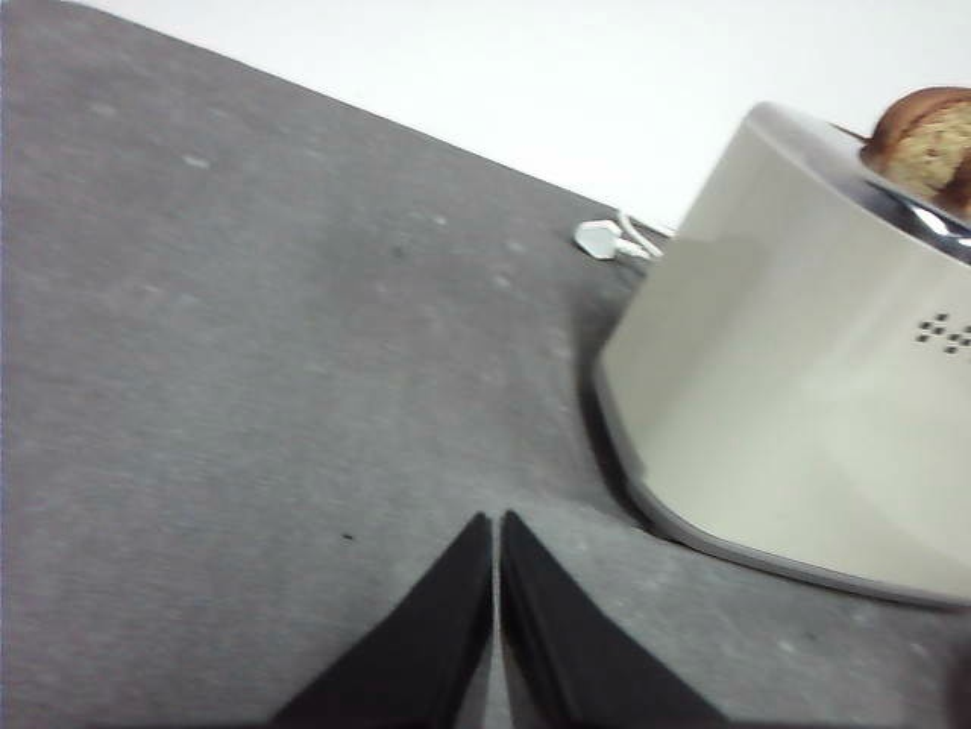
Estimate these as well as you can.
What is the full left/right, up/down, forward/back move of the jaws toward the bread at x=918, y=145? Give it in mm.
right 192 mm, up 55 mm and forward 228 mm

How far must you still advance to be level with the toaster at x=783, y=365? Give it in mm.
about 150 mm

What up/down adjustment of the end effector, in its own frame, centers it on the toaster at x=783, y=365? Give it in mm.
down 24 mm

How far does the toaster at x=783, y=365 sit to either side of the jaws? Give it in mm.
right 112 mm

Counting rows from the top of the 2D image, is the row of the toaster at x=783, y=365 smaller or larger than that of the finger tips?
smaller

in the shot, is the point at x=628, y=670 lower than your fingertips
yes

